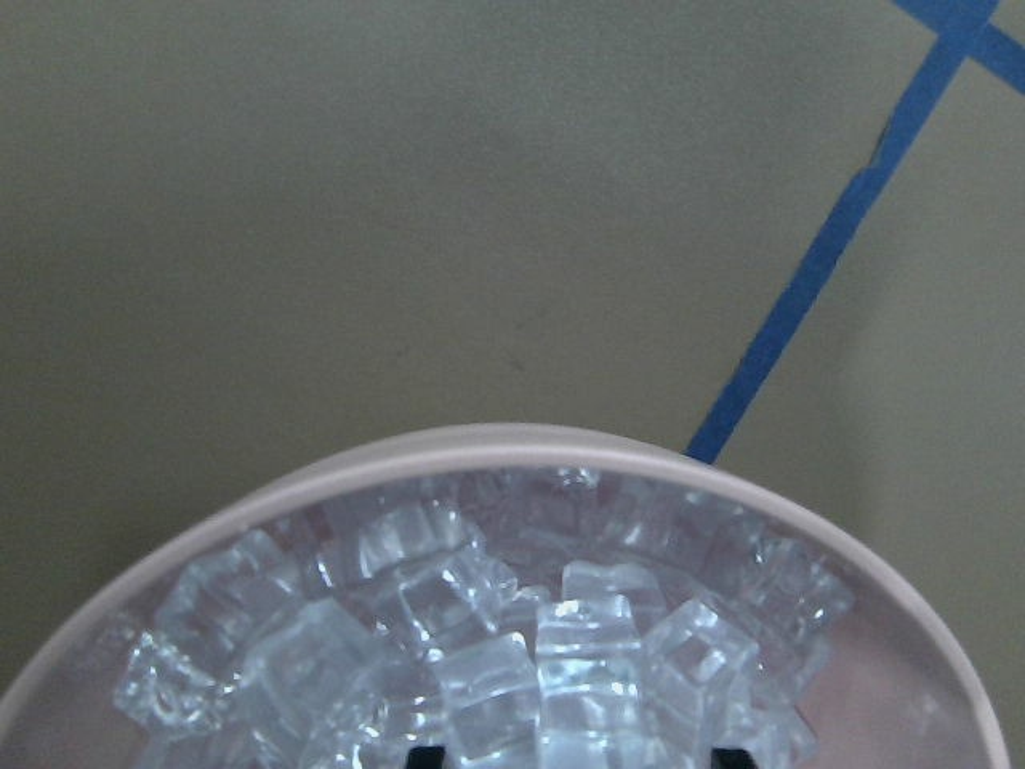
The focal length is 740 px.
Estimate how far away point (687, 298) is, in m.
0.212
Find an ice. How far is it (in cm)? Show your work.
Position in the image: (489, 680)
Edge pixels: (445, 712), (536, 696)
Span in the image = sqrt((536 - 445)^2 + (712 - 696)^2) = 92 px
Physical span: about 2.1 cm
Depth = focal length * physical span / span in the image = 740 * 2.1 / 92 = 16.9 cm
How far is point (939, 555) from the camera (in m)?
0.241
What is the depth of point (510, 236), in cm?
20.3
